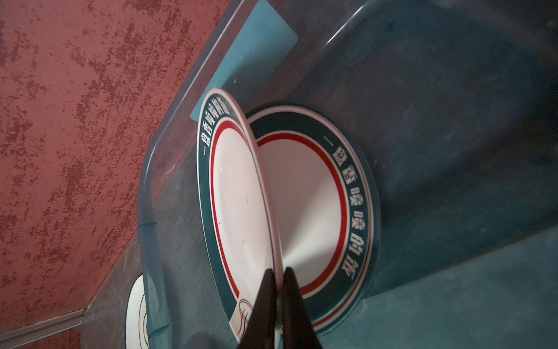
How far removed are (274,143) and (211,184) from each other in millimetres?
72

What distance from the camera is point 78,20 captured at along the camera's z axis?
0.19m

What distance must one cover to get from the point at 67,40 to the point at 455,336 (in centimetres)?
40.0

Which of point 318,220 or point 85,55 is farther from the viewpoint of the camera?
point 85,55

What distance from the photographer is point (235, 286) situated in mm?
166

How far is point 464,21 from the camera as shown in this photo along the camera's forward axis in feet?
0.43

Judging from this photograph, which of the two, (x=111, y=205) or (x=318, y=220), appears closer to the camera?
(x=318, y=220)

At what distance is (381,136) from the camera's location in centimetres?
15.5

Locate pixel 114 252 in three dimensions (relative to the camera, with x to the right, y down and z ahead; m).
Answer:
(-0.435, 0.209, 0.525)

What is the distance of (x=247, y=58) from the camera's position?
0.18 metres

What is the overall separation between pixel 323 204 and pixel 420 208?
67 millimetres

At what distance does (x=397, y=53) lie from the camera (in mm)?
155

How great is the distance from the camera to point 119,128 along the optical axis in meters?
0.29

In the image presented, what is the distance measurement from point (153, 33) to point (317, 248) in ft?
0.93

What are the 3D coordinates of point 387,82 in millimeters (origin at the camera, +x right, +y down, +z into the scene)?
(90, -65, 157)

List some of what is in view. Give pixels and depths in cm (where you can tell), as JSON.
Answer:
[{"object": "bin", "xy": [147, 211]}, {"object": "green-rimmed plate", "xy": [238, 196], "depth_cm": 15.1}, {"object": "flat plate", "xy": [317, 196], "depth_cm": 16.5}]

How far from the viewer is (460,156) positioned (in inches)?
4.96

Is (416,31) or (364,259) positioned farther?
(416,31)
